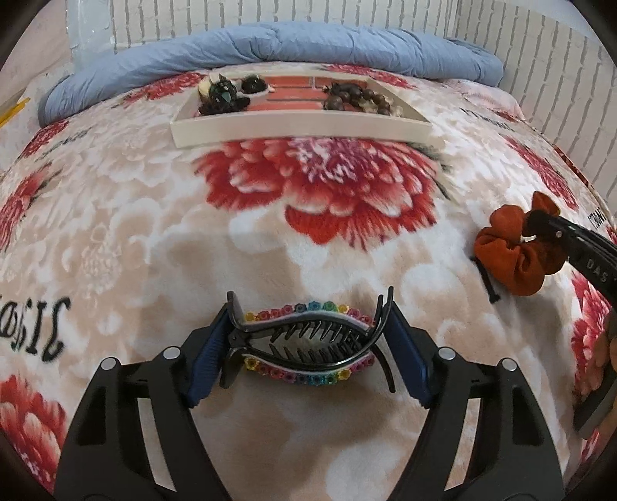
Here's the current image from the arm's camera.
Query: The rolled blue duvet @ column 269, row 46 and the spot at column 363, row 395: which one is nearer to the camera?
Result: the spot at column 363, row 395
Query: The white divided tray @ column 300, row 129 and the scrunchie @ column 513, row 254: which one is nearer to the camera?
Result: the scrunchie
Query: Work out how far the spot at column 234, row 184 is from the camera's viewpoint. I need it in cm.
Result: approx. 19.3 centimetres
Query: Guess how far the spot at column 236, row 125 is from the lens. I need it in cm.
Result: approx. 22.5 centimetres
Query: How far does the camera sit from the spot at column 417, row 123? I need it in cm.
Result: approx. 25.6 centimetres
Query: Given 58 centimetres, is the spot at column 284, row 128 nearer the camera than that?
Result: yes
